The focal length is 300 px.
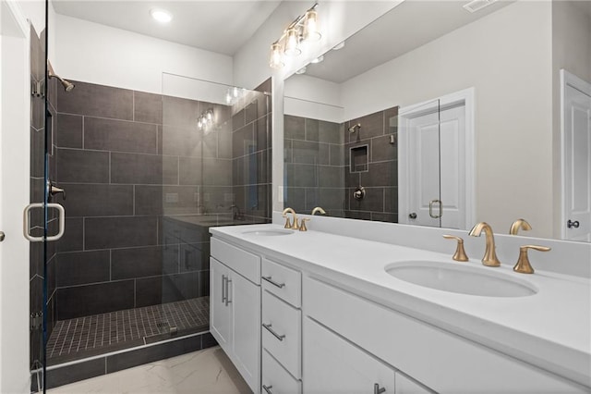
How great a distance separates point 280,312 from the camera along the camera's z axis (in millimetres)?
1261

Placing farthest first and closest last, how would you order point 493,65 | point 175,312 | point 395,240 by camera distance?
point 175,312
point 395,240
point 493,65

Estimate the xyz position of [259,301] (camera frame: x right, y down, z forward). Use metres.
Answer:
(-0.17, 0.50, 1.44)

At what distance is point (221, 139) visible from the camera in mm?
2461

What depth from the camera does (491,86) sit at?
1102 millimetres

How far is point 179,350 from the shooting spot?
2.18 meters

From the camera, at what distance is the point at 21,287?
1290mm

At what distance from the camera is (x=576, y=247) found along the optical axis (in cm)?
90

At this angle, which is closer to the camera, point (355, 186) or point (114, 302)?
point (355, 186)

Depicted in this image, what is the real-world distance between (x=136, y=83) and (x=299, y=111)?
1.69 metres

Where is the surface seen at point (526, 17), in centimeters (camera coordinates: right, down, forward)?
(78, -60, 102)

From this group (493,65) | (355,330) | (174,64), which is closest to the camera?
(355,330)

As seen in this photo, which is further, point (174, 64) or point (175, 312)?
point (174, 64)

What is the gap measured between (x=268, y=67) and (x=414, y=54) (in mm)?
1488

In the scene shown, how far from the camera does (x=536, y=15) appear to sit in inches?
39.2

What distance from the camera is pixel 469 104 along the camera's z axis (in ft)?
3.85

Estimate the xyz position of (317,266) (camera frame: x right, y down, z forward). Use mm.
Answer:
(74, 239, 1035)

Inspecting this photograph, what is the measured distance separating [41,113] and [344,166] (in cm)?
150

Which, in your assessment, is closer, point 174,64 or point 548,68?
point 548,68

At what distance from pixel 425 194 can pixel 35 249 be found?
5.63 ft

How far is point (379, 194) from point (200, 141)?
1503 mm

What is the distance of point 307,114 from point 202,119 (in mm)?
870

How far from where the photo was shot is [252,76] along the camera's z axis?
2855 millimetres
